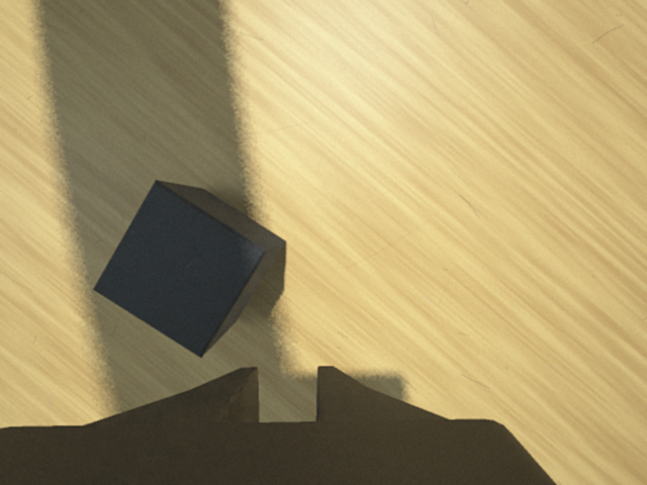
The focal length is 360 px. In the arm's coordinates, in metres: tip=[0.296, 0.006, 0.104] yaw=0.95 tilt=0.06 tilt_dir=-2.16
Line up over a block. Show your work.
Block: at (188, 265)
Where the gripper would land: (306, 333)
Gap right in the picture ≈ -0.035 m
Gap up in the picture ≈ 0.038 m
Picture right, in the arm's axes = (cos(yaw), sin(yaw)) = (cos(0.95), sin(0.95)) = (0.582, 0.813)
Picture up, in the arm's axes = (-sin(yaw), cos(yaw)) = (-0.813, 0.582)
Move = gap right × picture right + gap up × picture up = -0.035 × (0.582, 0.813) + 0.038 × (-0.813, 0.582) = (-0.051, -0.006) m
Target = tip + move = (0.296, 0.006) + (-0.051, -0.006) = (0.245, 0.000) m
Distance to move = √((-0.051)² + (-0.006)²) = 0.051 m
Lined up to begin with (within 0.02 m)? 0.051 ≥ 0.02, so no
